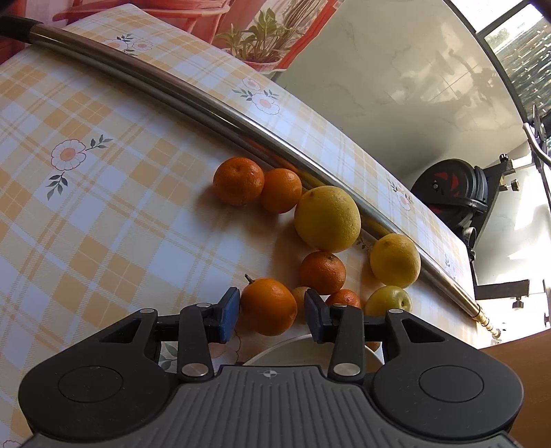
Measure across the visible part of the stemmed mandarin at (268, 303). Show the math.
Actual size ≈ 3.6 cm
Opposite edges: (267, 336), (270, 278)
Apparent size = √((270 - 267)² + (336 - 278)²) = 58 px
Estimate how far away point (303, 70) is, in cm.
106.5
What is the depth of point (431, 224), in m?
0.42
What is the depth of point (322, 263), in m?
0.19
